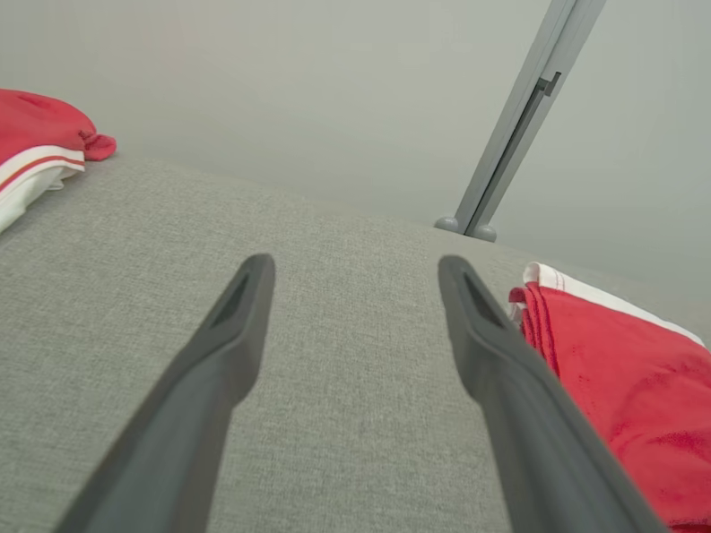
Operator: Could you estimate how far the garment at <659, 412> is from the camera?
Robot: Looks like 23.0 cm.
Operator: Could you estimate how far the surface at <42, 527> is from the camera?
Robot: Looks like 16.2 cm.
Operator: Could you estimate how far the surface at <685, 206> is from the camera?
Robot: Looks like 69.5 cm.
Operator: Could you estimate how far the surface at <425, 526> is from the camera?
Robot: Looks like 19.4 cm.
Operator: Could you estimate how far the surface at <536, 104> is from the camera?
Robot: Looks like 62.5 cm.
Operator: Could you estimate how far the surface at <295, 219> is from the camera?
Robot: Looks like 37.3 cm.
